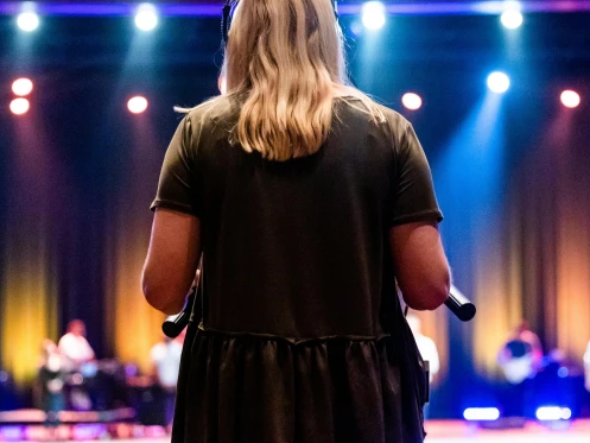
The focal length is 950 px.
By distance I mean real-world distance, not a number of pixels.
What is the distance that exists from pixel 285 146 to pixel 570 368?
1382cm

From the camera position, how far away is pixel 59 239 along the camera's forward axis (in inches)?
570

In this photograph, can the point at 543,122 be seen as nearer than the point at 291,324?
No

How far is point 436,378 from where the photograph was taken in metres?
14.1

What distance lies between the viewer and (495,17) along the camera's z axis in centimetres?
1220

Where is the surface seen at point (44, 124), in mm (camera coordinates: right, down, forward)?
(-3780, -1471, 14435)

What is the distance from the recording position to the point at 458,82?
571 inches

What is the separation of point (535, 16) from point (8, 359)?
9.03m

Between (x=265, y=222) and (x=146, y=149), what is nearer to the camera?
(x=265, y=222)

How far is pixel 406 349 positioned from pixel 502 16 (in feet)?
36.1

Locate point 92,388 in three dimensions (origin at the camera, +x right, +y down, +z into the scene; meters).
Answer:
(-2.75, 2.27, 13.03)

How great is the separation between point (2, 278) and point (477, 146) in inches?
295

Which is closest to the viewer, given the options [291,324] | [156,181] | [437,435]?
[291,324]

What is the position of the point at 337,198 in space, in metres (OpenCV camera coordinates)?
(0.07, -0.04, 1.56)

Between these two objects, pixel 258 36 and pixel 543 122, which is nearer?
pixel 258 36

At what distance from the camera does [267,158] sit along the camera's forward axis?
5.11 feet

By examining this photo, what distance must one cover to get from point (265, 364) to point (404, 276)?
289 mm

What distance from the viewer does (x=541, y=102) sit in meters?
14.7

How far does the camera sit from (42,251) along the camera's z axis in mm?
14435

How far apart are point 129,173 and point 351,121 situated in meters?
13.2

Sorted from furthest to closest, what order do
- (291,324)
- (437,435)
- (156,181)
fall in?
1. (156,181)
2. (437,435)
3. (291,324)

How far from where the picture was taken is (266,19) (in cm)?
166

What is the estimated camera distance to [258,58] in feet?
5.42
